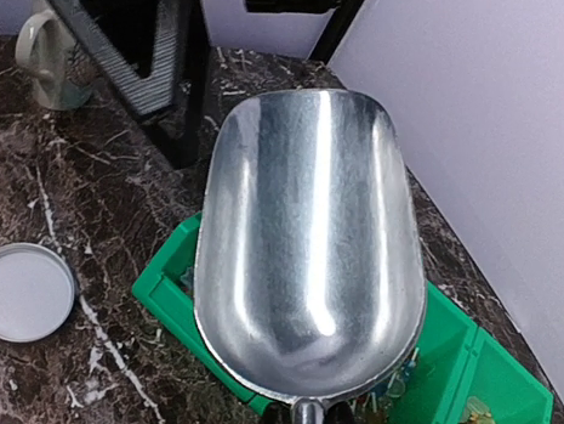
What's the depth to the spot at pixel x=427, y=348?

0.377 m

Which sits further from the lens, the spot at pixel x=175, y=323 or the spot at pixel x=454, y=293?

the spot at pixel x=454, y=293

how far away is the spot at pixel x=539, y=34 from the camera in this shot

0.463 m

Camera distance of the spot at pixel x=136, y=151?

0.427 m

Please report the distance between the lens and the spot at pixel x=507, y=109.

0.522 m

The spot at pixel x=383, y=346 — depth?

0.103 m

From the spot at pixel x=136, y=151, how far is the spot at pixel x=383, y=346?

0.386 m

